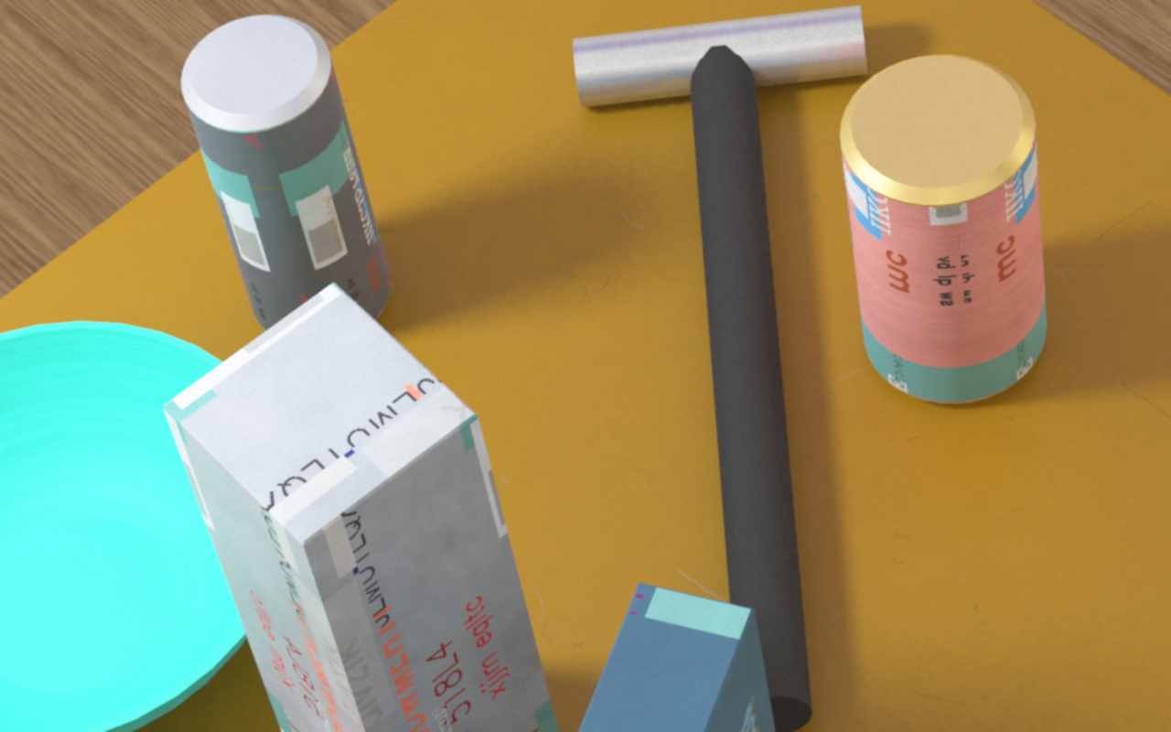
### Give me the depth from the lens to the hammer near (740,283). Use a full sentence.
The camera sees the hammer near (740,283) at a depth of 1.4 m.

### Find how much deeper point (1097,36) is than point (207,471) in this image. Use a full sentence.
Measured from the camera, point (1097,36) sits behind point (207,471) by 1.6 m.

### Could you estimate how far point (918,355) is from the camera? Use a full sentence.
Point (918,355) appears at a camera distance of 1.4 m.

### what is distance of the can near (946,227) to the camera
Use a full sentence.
The photo places the can near (946,227) at a depth of 1.3 m.

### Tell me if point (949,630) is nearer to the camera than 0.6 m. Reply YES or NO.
NO

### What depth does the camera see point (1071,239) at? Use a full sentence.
The estimated depth of point (1071,239) from the camera is 1.4 m.

